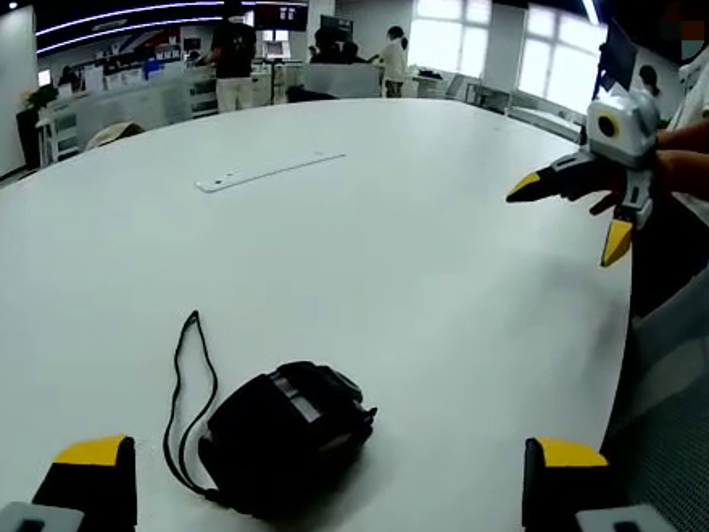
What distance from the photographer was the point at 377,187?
549 millimetres

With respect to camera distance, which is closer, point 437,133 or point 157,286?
point 157,286

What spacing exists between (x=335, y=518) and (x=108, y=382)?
0.647 ft

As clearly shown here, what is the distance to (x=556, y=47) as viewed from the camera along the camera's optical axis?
12.087 feet

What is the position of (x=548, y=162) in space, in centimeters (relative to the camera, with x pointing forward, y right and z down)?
(95.7, 63.7, -35.0)

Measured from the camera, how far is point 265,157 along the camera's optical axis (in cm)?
63.7

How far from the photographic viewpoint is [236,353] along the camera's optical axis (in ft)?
0.822

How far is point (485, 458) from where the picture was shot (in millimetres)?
195

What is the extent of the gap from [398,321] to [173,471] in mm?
219

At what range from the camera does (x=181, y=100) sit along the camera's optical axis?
107.5 cm

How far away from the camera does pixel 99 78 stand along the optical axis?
3499 mm

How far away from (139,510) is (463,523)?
20.0 cm

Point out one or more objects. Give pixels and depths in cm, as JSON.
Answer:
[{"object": "tape measure", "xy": [284, 436], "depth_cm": 12.9}]

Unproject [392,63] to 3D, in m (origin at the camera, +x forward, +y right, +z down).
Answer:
(3.840, 0.502, -2.615)

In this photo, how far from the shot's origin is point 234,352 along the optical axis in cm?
25.2

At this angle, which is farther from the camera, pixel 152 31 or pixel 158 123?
pixel 152 31

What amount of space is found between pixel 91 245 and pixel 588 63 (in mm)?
5737

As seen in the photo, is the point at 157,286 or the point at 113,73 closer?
the point at 157,286
